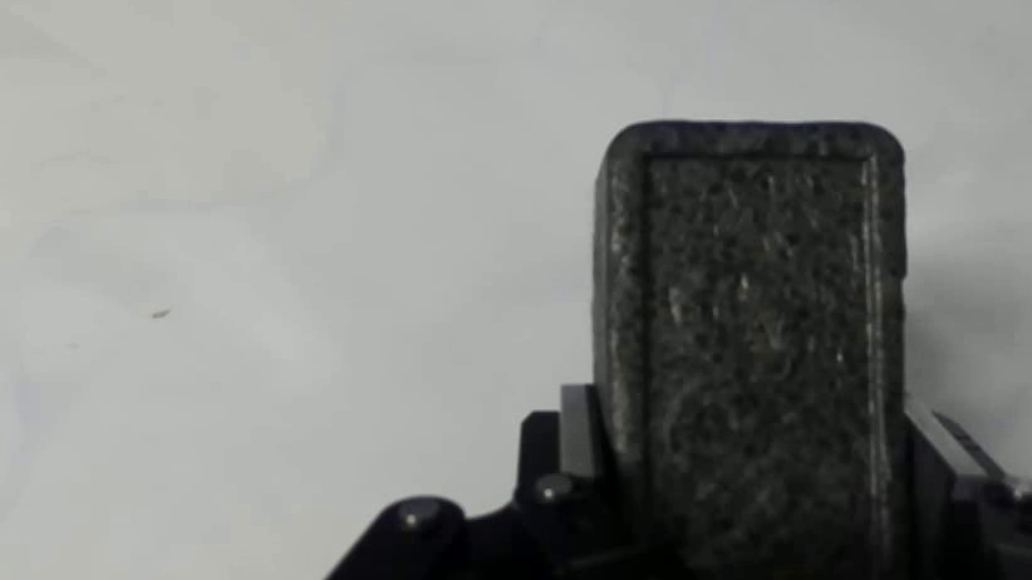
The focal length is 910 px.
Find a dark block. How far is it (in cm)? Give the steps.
Pixel: (761, 383)
Opposite edges: (593, 380), (903, 373)
Size in the image = sqrt((903 - 593)**2 + (380 - 373)**2) = 310 px
Actual size ~ 4.9 cm
Depth = focal length * actual size / size in the image = 910 * 4.9 / 310 = 14.4 cm
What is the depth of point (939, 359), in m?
0.27
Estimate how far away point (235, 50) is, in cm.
28.1
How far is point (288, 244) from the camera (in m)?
0.24
